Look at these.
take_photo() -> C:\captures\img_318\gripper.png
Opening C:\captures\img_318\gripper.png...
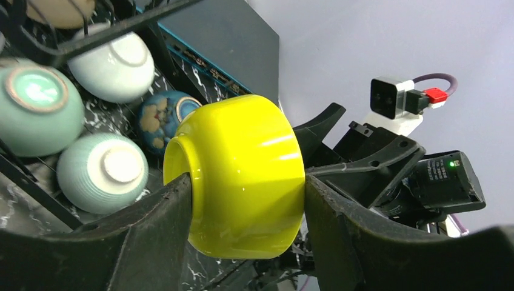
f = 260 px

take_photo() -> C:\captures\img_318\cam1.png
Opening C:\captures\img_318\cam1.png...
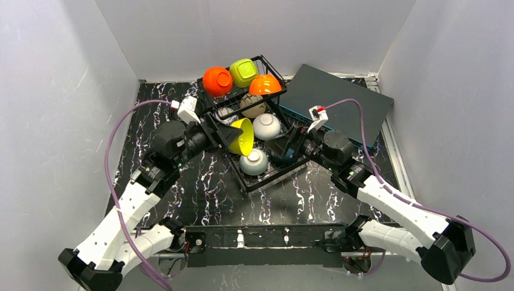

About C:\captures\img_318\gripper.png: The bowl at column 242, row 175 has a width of 0.060 metres.
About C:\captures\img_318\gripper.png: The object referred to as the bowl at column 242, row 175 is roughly 0.093 metres long.
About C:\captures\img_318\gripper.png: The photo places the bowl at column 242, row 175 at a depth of 0.129 metres.
